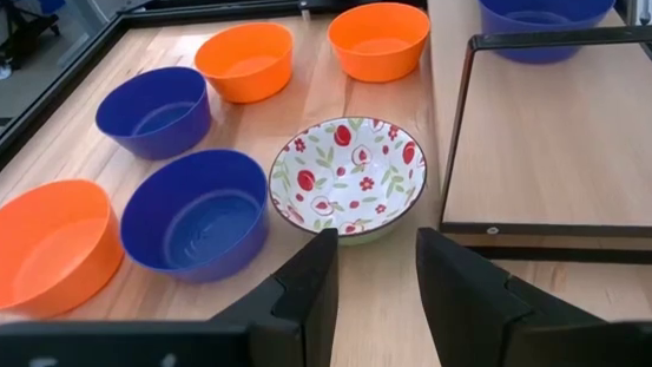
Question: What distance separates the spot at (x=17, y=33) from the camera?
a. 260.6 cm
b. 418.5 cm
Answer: a

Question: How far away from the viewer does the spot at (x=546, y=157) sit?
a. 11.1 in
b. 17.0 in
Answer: a

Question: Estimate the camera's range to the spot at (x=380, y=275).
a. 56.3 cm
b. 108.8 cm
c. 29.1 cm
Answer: c

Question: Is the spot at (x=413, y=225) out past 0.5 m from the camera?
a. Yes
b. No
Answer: b

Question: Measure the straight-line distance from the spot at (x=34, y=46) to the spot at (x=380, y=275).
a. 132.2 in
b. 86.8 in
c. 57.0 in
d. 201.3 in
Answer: a

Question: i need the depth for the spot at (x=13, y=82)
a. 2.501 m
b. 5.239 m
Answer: a

